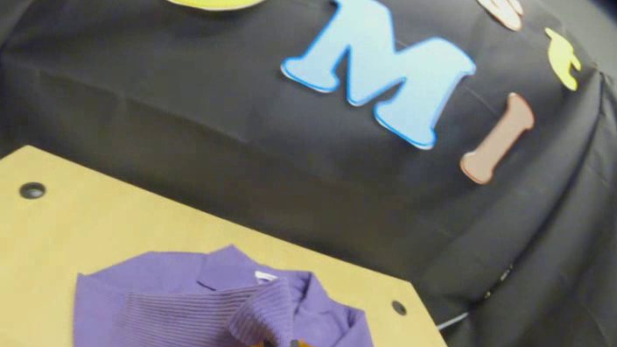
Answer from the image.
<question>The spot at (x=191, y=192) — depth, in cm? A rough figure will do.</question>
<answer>It's 62 cm away.</answer>
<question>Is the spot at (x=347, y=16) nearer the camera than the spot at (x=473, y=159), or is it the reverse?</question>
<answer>The spot at (x=347, y=16) is nearer the lens.</answer>
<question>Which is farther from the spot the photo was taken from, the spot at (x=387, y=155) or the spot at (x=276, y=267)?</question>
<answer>The spot at (x=387, y=155) is the more distant one.</answer>
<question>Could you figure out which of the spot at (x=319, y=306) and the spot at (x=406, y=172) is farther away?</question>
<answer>The spot at (x=406, y=172) is further away.</answer>
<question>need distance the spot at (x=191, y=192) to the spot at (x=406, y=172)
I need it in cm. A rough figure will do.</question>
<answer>Close to 54 cm.</answer>
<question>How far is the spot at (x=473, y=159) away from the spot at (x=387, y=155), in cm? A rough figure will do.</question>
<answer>Looks like 28 cm.</answer>
